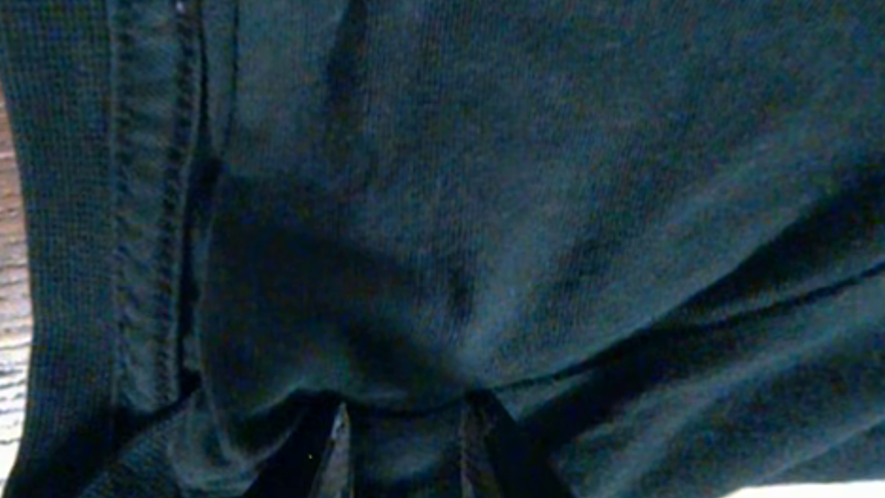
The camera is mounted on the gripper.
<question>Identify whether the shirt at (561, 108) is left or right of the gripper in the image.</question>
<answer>right</answer>
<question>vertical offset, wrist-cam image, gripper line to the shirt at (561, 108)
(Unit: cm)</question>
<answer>up: 4.6</answer>
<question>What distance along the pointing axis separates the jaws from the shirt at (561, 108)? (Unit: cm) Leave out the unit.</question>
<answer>1.4</answer>
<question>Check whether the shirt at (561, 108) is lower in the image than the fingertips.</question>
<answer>no</answer>
